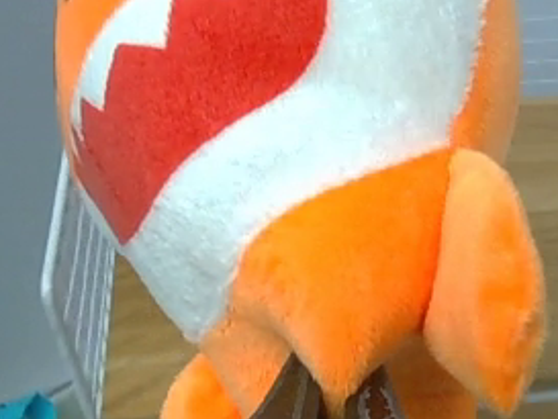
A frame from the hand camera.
measured distance the spot at <528, 144> to the spot at <362, 41> (millimeters)	288
measured distance the spot at <532, 193> to the spot at <485, 389> (millimeters)	279
measured distance the spot at <307, 244> to the spot at <254, 264> (millimeters)	11
closer: the spot at <362, 41> or the spot at <528, 144>	spot at <362, 41>
farther from camera (the spot at <532, 193> vs the spot at <307, 244>)	spot at <532, 193>
more remote of the spot at <485, 389> and the spot at <254, 264>	spot at <254, 264>
camera depth of the spot at <307, 193> (millimeters)	130
